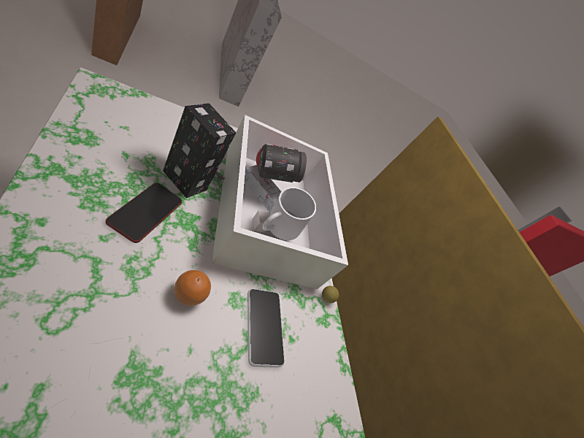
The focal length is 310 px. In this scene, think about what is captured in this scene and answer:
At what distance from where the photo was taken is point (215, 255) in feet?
2.068

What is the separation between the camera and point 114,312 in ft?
1.644

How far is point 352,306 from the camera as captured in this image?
1174 mm

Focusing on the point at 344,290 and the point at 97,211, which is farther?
the point at 344,290

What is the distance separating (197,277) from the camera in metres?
0.546

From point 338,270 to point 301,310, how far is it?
11.9 centimetres

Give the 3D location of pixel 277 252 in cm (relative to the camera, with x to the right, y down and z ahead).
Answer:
(-2.8, 6.7, 62.3)

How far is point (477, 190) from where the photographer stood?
85.4 centimetres

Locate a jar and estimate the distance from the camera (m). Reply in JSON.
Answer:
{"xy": [282, 163], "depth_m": 0.715}

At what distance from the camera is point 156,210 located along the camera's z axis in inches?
25.19

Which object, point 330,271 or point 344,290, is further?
point 344,290

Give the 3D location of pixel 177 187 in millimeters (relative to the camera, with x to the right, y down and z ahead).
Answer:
(-260, -72, 711)

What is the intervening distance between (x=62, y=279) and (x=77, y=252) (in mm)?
52

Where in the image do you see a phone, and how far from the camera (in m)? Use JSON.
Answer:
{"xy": [144, 212], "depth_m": 0.622}

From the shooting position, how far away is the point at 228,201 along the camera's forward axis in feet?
2.205

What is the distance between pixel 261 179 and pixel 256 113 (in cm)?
173.6

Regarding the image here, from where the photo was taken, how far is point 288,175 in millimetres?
731

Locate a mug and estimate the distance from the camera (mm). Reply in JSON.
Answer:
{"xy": [294, 206], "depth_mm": 760}

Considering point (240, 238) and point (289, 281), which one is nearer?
point (240, 238)

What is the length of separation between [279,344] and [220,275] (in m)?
0.178
